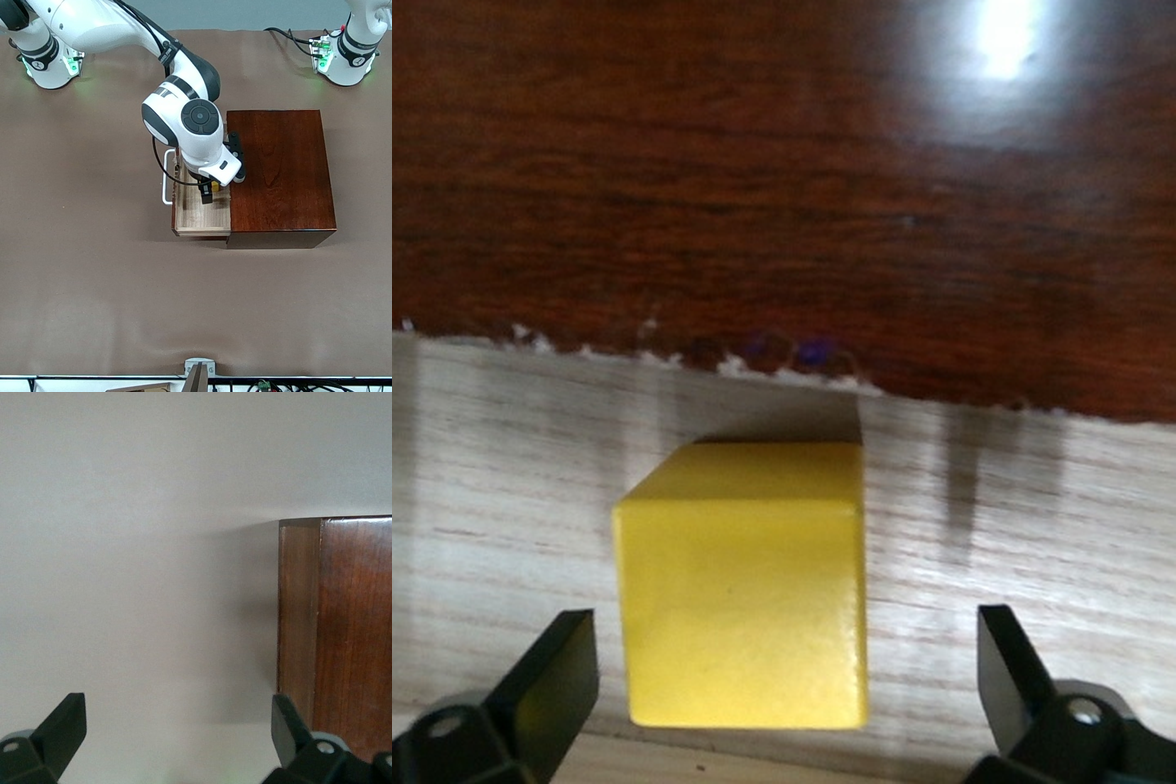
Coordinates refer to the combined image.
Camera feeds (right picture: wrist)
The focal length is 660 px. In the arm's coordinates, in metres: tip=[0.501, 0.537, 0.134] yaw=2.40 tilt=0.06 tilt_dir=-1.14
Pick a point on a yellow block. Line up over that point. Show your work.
Yellow block: pixel (741, 585)
Spot straight below the gripper: (787, 619)
Error right in the picture ≈ -0.005 m
Error up in the picture ≈ 0.023 m
Picture right, in the arm's axes = (cos(yaw), sin(yaw)) = (cos(2.40), sin(2.40)) = (-0.737, 0.675)
Picture up, in the arm's axes = (-sin(yaw), cos(yaw)) = (-0.675, -0.737)
Move = error right × picture right + error up × picture up = -0.005 × (-0.737, 0.675) + 0.023 × (-0.675, -0.737) = (-0.012, -0.020) m
Goal = tip + move = (0.501, 0.537) + (-0.012, -0.020) = (0.489, 0.517) m
Length of the move = √((-0.012)² + (-0.020)²) = 0.023 m
Lined up before moving (within 0.02 m)? 0.023 ≥ 0.02, so no
